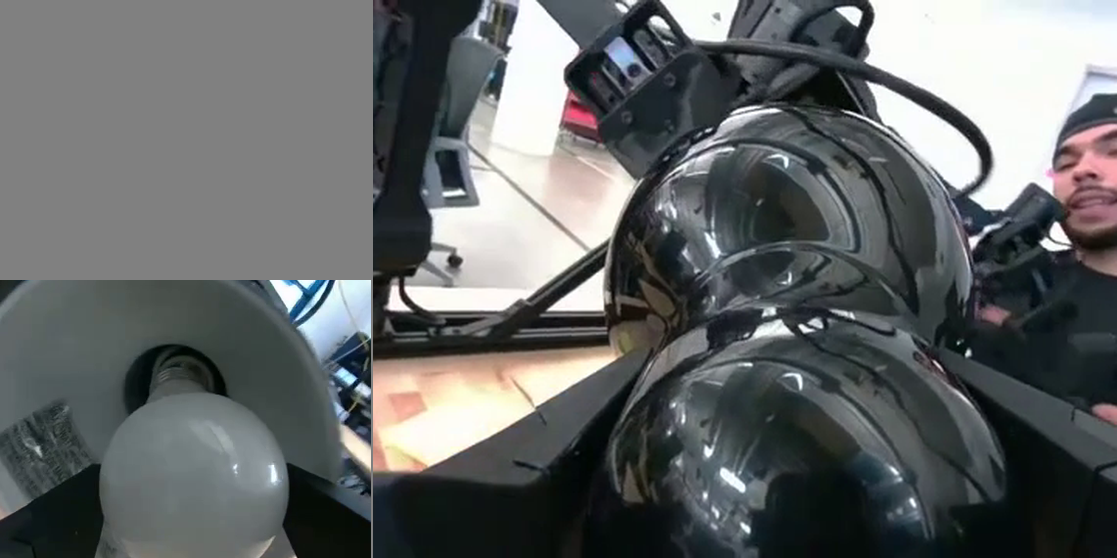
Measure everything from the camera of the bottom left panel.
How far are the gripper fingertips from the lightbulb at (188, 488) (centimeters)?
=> 3.1 cm
